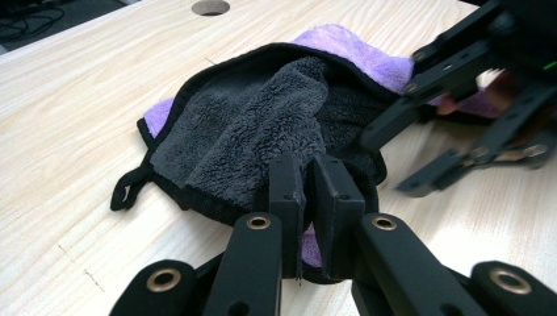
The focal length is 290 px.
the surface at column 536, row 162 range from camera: 14.1 cm
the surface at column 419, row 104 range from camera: 18.9 cm
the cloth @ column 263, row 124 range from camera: 15.0 cm
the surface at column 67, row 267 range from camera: 16.7 cm
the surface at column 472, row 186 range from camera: 21.4 cm
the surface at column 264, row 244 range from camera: 6.3 cm
